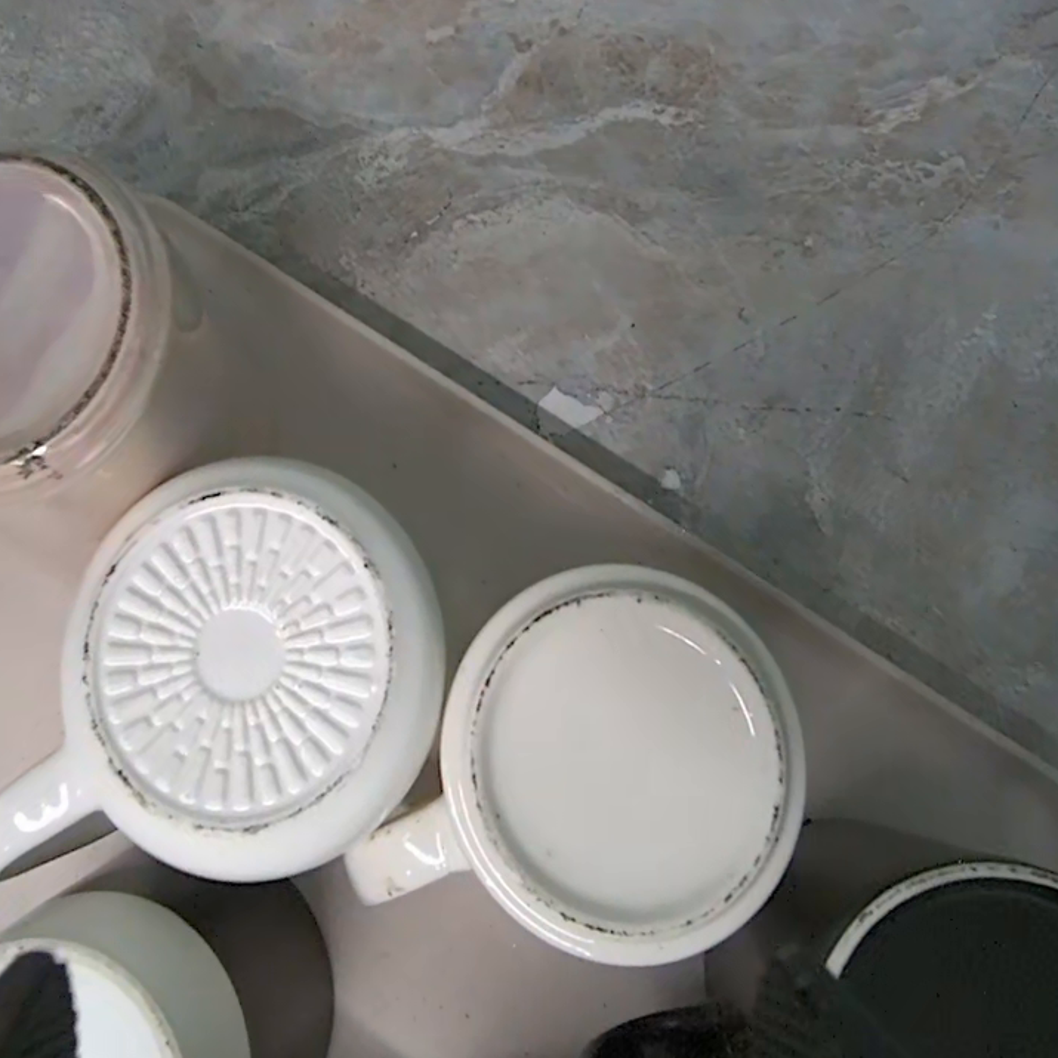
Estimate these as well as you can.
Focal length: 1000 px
Would shoving the white mug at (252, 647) rightward bring it closer to the middle of the picture?
Answer: yes
With the gripper at the image centre, which of its sides is less likely to bump the white mug, right or left?
Answer: right
